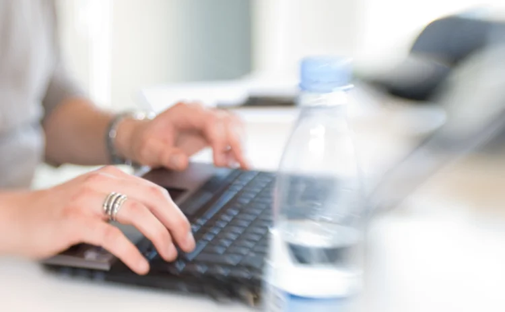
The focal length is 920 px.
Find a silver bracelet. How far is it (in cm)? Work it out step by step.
Pixel: (114, 135)
Opposite edges: (110, 162), (132, 112)
Apparent span = √((132 - 110)² + (162 - 112)²) = 55 px
Physical span ≈ 6.4 cm
Distance = focal length · physical span / apparent span = 920 · 6.4 / 55 = 107.1 cm
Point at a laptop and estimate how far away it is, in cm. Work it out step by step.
Pixel: (213, 229)
Opposite edges: (49, 269), (269, 213)
Apparent span = √((269 - 49)² + (269 - 213)²) = 227 px
Physical span ≈ 16.5 cm
Distance = focal length · physical span / apparent span = 920 · 16.5 / 227 = 66.9 cm
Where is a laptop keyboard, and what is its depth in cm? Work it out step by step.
Pixel: (227, 228)
Opposite edges: (192, 274), (270, 173)
Apparent span = √((270 - 192)² + (274 - 173)²) = 128 px
Physical span ≈ 9.7 cm
Distance = focal length · physical span / apparent span = 920 · 9.7 / 128 = 69.7 cm
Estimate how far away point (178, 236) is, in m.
0.66
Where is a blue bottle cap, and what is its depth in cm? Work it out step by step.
Pixel: (325, 74)
Opposite edges: (299, 75), (351, 71)
Apparent span = √((351 - 299)² + (75 - 71)²) = 52 px
Physical span ≈ 3.1 cm
Distance = focal length · physical span / apparent span = 920 · 3.1 / 52 = 54.8 cm
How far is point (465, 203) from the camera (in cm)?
84.2
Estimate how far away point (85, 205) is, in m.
0.68
